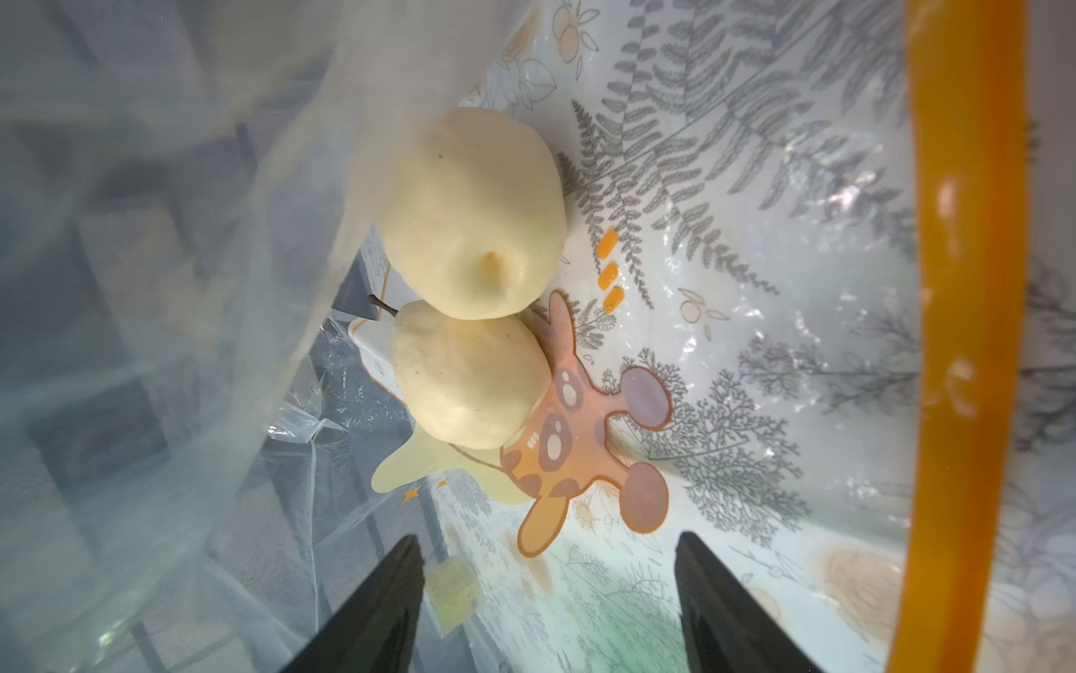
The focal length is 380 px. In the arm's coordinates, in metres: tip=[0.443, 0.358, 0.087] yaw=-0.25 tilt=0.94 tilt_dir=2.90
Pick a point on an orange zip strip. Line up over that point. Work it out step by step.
Orange zip strip: pixel (965, 36)
Where the gripper would land: (711, 435)
Offset right in the picture ≈ 0.026 m
Offset up in the picture ≈ 0.103 m
Picture right, in the arm's axes = (cos(yaw), sin(yaw)) = (cos(-0.25), sin(-0.25)) = (0.969, -0.247)
Picture up, in the arm's axes = (-sin(yaw), cos(yaw)) = (0.247, 0.969)
Move = offset right × picture right + offset up × picture up = 0.026 × (0.969, -0.247) + 0.103 × (0.247, 0.969) = (0.051, 0.093) m
Target = tip + move = (0.443, 0.358) + (0.051, 0.093) = (0.494, 0.451) m
Length of the move = √(0.051² + 0.093²) = 0.106 m
Lined up already (within 0.02 m)? 0.106 ≥ 0.02, so no
